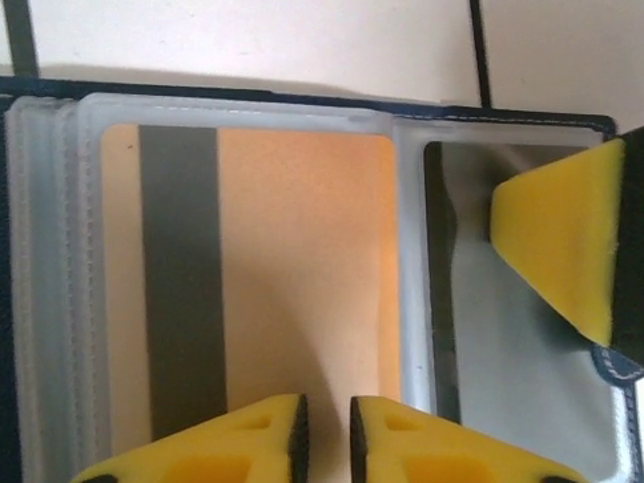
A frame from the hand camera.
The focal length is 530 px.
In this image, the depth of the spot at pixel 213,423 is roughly 0.079 m.
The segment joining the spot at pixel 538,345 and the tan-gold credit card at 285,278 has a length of 0.067 m.
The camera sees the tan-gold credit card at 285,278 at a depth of 0.096 m.
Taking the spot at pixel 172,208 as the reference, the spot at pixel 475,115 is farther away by 0.040 m.
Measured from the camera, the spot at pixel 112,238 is 0.082 m away.
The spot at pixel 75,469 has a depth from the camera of 0.088 m.
